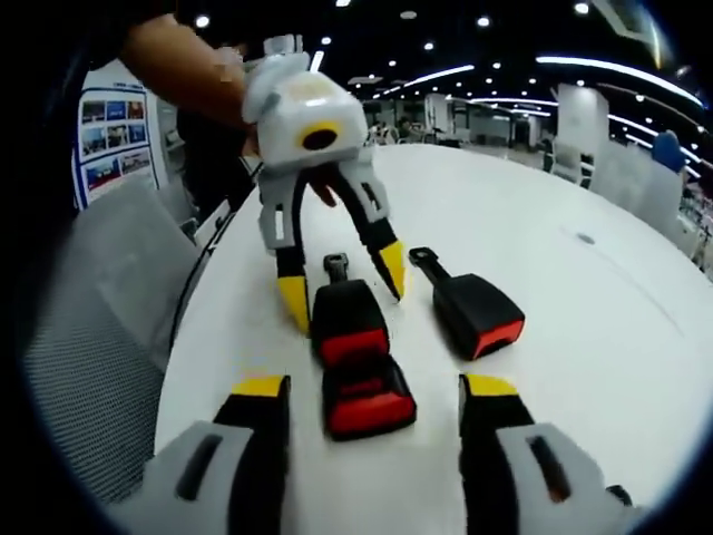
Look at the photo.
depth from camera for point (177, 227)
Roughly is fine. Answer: 28 centimetres
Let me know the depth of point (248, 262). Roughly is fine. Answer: 30 centimetres
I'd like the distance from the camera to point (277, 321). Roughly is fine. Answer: 20 centimetres
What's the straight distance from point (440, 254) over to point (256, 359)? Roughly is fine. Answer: 22 centimetres
